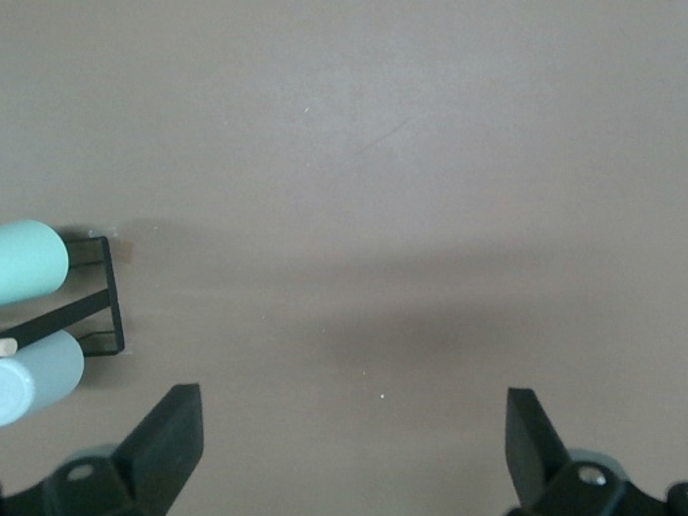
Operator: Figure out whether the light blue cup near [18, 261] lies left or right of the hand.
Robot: My answer: left.
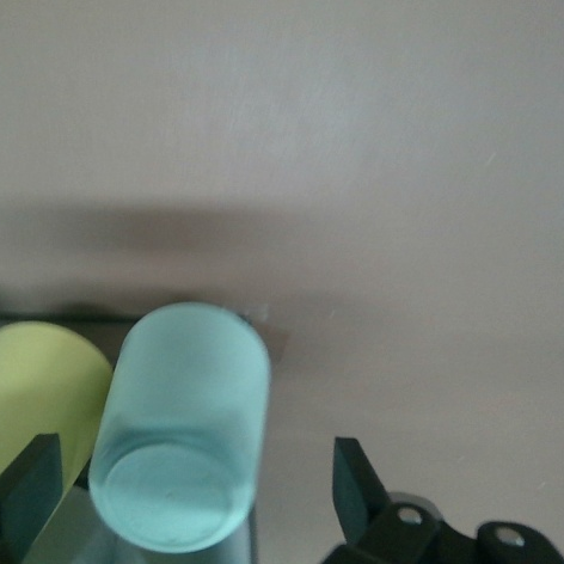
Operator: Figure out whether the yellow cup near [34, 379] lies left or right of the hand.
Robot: My answer: left.
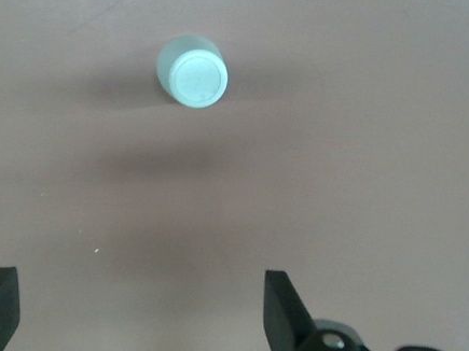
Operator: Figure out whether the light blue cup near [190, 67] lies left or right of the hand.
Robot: My answer: right.
